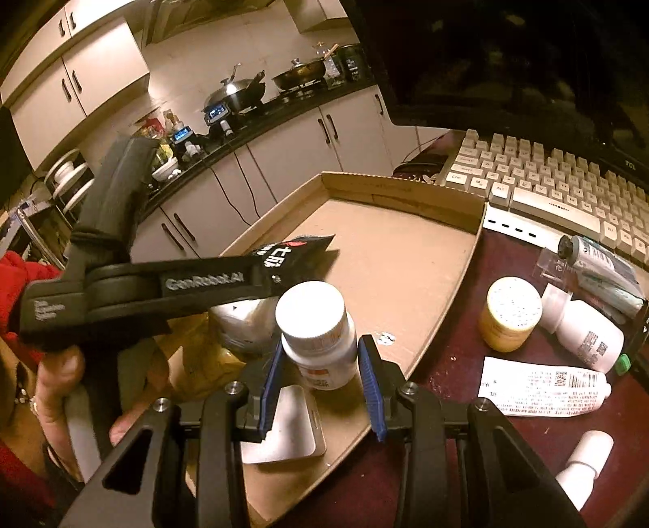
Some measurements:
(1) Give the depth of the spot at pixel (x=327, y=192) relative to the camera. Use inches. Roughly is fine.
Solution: 12 inches
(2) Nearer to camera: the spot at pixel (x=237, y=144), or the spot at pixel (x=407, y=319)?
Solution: the spot at pixel (x=407, y=319)
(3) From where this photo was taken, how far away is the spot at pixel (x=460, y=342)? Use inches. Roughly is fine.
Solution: 6 inches
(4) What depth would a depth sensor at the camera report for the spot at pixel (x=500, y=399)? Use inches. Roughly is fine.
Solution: 4 inches
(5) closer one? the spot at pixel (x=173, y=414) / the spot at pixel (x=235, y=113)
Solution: the spot at pixel (x=173, y=414)
